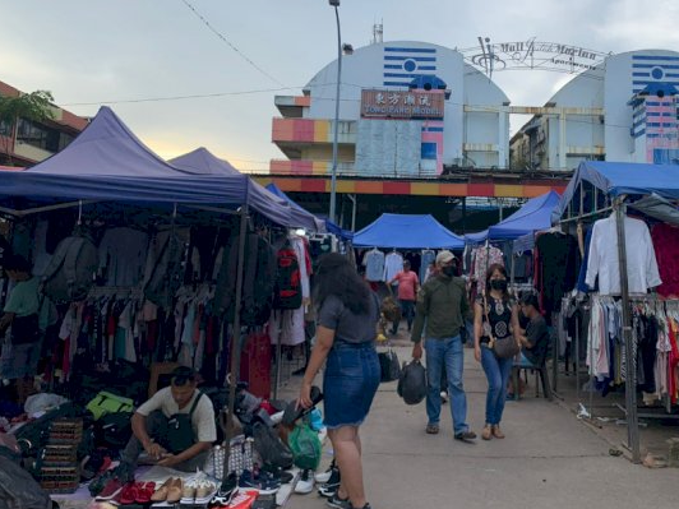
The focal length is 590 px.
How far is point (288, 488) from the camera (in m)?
4.656
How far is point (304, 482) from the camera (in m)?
4.844
